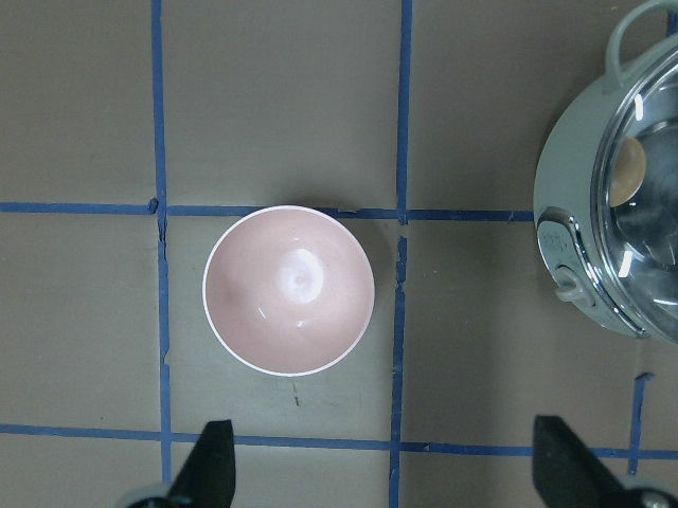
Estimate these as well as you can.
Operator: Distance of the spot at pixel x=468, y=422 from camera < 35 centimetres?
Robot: no
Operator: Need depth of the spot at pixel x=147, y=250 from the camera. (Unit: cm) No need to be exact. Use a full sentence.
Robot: The spot at pixel x=147, y=250 appears at a camera distance of 49 centimetres.
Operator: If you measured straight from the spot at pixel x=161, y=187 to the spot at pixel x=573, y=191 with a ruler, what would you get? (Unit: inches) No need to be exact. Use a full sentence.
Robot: From the spot at pixel x=161, y=187 to the spot at pixel x=573, y=191 it is 15 inches.
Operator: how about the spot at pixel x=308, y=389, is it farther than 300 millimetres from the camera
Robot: yes
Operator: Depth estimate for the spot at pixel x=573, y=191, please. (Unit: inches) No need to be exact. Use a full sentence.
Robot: The distance between the lens and the spot at pixel x=573, y=191 is 15 inches.
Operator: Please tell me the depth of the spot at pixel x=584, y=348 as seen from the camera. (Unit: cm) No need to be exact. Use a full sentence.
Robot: From where the picture was taken, the spot at pixel x=584, y=348 is about 48 centimetres away.
